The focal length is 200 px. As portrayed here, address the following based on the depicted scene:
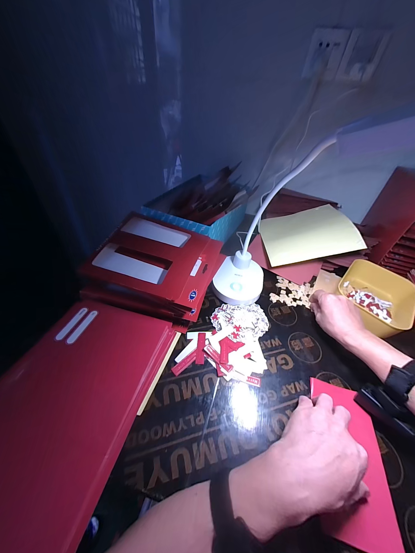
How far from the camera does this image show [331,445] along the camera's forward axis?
0.22m

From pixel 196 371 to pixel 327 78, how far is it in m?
0.78

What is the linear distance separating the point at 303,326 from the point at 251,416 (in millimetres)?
215

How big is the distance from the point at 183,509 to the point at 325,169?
2.985 ft

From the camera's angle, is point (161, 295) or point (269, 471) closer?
point (269, 471)

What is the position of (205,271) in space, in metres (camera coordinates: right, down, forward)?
(-0.004, -0.010, 0.403)

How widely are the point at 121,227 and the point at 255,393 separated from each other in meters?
0.42

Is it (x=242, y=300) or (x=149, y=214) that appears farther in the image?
(x=149, y=214)

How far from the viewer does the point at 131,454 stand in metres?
0.26

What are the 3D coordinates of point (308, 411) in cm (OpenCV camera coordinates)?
(12.7, 17.0, 25.3)

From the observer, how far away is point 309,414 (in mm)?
249

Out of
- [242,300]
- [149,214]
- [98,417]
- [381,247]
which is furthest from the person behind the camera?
[381,247]

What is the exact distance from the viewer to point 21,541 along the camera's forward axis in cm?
24.2

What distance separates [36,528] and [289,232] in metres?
0.71

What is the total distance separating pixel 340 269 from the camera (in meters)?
0.55

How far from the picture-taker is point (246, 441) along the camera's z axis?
10.92 inches

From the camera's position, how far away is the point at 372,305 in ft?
1.54

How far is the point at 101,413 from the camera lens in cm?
34.1

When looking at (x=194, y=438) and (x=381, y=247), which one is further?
(x=381, y=247)

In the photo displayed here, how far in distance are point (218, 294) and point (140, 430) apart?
0.27m

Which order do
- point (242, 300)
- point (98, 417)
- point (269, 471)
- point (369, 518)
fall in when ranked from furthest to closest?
point (242, 300)
point (98, 417)
point (369, 518)
point (269, 471)

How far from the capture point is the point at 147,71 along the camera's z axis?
1.73 metres

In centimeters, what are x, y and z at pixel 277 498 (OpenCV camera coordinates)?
(6.5, 20.5, 18.5)
